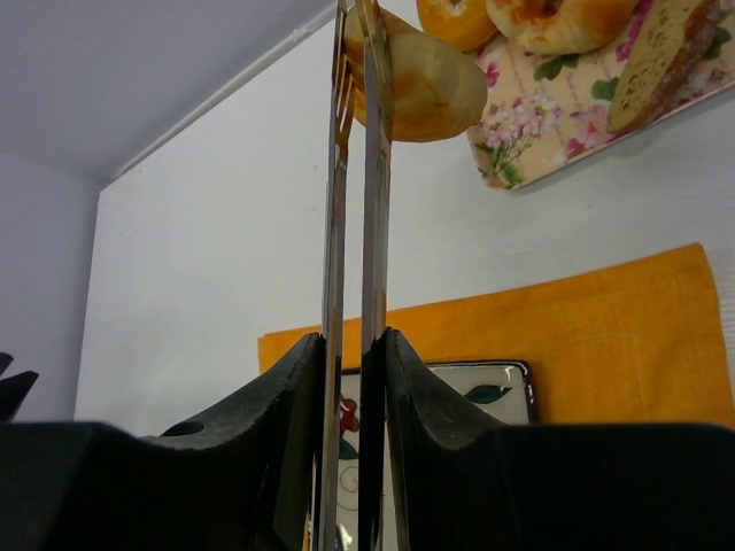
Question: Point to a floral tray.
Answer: (540, 132)

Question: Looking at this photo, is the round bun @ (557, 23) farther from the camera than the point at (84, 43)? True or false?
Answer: false

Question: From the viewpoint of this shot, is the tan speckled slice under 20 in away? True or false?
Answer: true

